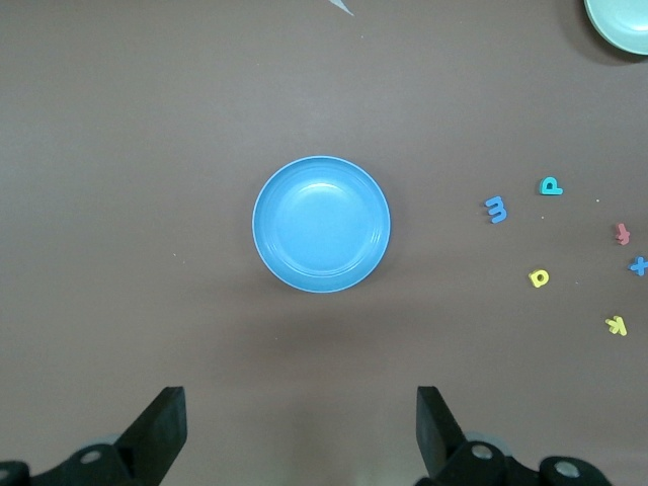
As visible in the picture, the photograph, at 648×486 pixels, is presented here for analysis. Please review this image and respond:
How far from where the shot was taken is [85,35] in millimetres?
541

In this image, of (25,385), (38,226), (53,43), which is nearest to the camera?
(53,43)

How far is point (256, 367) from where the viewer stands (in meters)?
0.62

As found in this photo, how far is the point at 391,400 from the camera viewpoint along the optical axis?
2.074 ft

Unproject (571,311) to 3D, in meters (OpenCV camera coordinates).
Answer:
(0.382, 0.100, 0.609)

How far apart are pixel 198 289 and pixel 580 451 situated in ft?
2.23

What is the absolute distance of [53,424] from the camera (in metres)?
0.64

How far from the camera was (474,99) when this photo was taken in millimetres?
557

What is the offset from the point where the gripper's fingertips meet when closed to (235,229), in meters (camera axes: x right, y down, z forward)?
(-0.127, -0.089, 0.422)

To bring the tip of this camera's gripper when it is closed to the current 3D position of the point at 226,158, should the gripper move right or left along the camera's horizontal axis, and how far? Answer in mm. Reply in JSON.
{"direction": "left", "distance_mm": 136}

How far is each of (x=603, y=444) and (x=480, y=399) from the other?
22.7 centimetres

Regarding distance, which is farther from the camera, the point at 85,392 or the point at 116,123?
the point at 85,392

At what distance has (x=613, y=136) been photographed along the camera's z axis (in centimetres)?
56.6

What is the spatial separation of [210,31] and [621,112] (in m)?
0.60

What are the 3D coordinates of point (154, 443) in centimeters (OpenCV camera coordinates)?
(-5.4, 6.2, 12.2)

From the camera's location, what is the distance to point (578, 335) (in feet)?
2.02

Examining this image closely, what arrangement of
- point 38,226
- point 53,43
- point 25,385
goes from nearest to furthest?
point 53,43
point 38,226
point 25,385

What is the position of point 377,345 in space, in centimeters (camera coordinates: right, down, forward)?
(7.9, 15.5, 61.7)

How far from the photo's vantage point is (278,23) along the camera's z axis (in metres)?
0.54

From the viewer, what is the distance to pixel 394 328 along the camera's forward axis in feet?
2.01

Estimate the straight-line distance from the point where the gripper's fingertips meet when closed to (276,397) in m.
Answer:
0.51

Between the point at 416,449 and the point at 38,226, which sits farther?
the point at 416,449

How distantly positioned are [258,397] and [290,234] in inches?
10.69

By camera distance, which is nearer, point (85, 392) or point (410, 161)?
point (410, 161)

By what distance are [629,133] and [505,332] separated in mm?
343

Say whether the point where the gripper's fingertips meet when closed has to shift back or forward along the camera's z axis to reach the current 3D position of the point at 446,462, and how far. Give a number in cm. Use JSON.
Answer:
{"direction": "back", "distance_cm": 5.1}

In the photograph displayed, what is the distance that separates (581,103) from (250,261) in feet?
1.75
